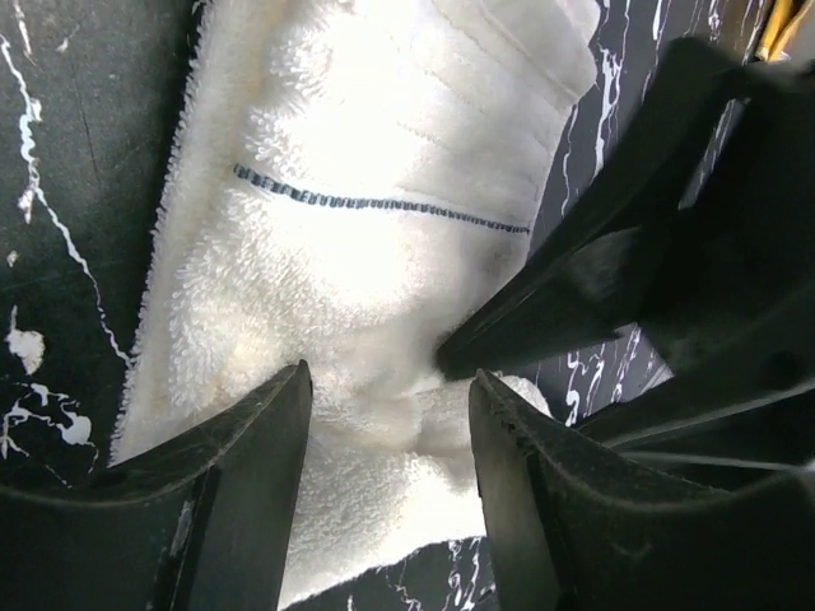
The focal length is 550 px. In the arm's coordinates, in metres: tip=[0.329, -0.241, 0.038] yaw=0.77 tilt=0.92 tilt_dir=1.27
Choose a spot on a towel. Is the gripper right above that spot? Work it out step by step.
Towel: at (376, 108)
Spot straight below the gripper: (357, 366)
Offset right in the picture ≈ 0.006 m
Offset up in the picture ≈ 0.068 m
Picture right, in the arm's axes = (cos(yaw), sin(yaw)) = (cos(0.77), sin(0.77)) = (0.718, 0.696)
Picture up, in the arm's axes = (-sin(yaw), cos(yaw)) = (-0.696, 0.718)
Move = offset right × picture right + offset up × picture up = 0.006 × (0.718, 0.696) + 0.068 × (-0.696, 0.718) = (-0.043, 0.053) m
Goal = tip + move = (0.329, -0.241) + (-0.043, 0.053) = (0.286, -0.188) m
Distance to move = √((-0.043)² + 0.053²) = 0.068 m
Lined up (within 0.02 m)? 0.068 ≥ 0.02, so no
